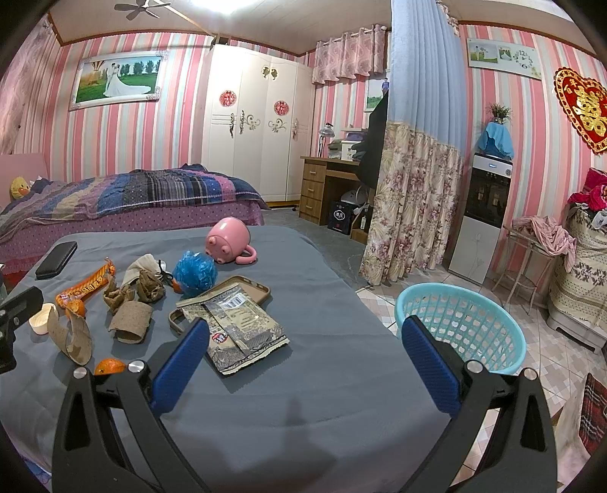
> What is the depth value of the teal basket at (463, 326), in centimeters? Just the number.
39
> Give me the depth of the curtain at (417, 190). Measure in centimeters. Just the number.
121
> For my depth test, please say which of the point at (217, 192) and the printed foil packet at (243, 330) is the farther object.
point at (217, 192)
> Estimate the distance between the camera and the point at (312, 48). Measure in centimeters. Just the number.
266
> Is the point at (288, 134) less than 510 cm away from where the picture was taken?
Yes
